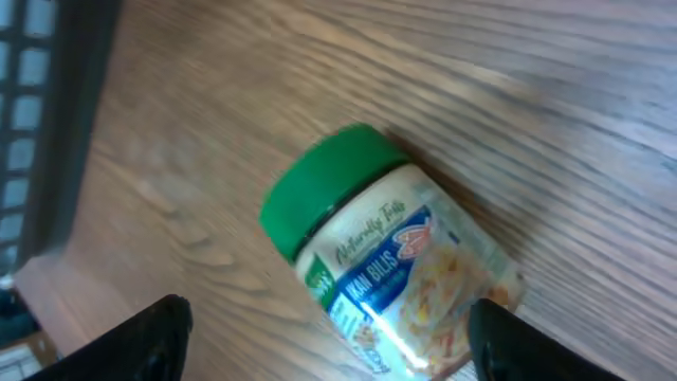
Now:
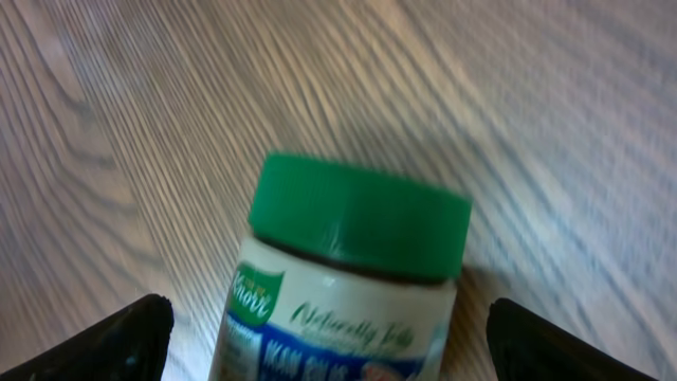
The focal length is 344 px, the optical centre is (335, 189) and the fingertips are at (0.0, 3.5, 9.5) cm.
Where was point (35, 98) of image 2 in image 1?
[150, 225]
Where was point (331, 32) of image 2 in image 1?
[293, 69]
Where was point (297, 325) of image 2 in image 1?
[345, 263]
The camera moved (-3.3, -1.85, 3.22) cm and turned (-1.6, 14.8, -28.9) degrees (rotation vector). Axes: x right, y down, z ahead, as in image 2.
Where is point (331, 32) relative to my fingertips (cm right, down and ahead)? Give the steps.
In image 1: (293, 69)
Lens distortion: small
With the camera's turn undone = (293, 69) rotated by (1.6, -14.8, 28.9) degrees = (272, 25)
Shift in x = 272 − 331 = -59 px
Pixels from centre = 272 − 335 = -63 px
Depth = (focal length × move right − pixels from centre × move ahead) / shift = (344 × (-3.3) − (-63) × 3.22) / (-59) = (-1135.2 − (-202.86)) / (-59) = -932.34 / (-59) = 15.8 cm
Right of the camera = (x − centre x) × depth / focal length = (331 − 335) × 15.8 / 344 = -0.2 cm
Down from the camera = (y − centre y) × depth / focal length = (32 − 189) × 15.8 / 344 = -7.2 cm
From the fingertips = (right, down, depth) − fingertips = (-0.2, -7.2, 15.8) − (0.0, 3.5, 9.5) = (-0.2, -10.7, 6.3) cm
If I closed now, would that point be between the fingertips? no
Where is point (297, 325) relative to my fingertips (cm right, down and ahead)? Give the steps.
In image 1: (345, 263)
Lens distortion: small
With the camera's turn undone = (345, 263) rotated by (1.6, -14.8, 28.9) degrees = (222, 229)
Shift in y = 229 − 325 = -96 px
Pixels from centre = 229 − 189 = 40 px
Depth = (focal length × move down − pixels from centre × move ahead) / shift = (344 × (-1.85) − 40 × 3.22) / (-96) = (-636.4 − 128.8) / (-96) = -765.2 / (-96) = 8.0 cm
Right of the camera = (x − centre x) × depth / focal length = (297 − 335) × 8.0 / 344 = -0.9 cm
Down from the camera = (y − centre y) × depth / focal length = (325 − 189) × 8.0 / 344 = 3.2 cm
From the fingertips = (right, down, depth) − fingertips = (-0.9, 3.2, 8.0) − (0.0, 3.5, 9.5) = (-0.9, -0.3, -1.5) cm
If I closed now, would that point be between the fingertips? yes
